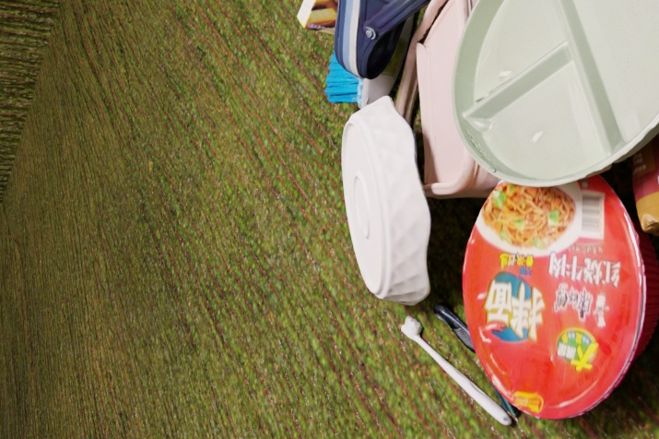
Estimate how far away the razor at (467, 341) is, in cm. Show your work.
Edge pixels: (439, 302), (519, 416)
Real size across the view ~ 12.5 cm
Size in pixels = sqrt((519 - 439)**2 + (416 - 302)**2) = 139 px
Focal length ~ 850 px
Distance from the camera = focal length * real size / size in pixels = 850 * 12.5 / 139 = 76.4 cm
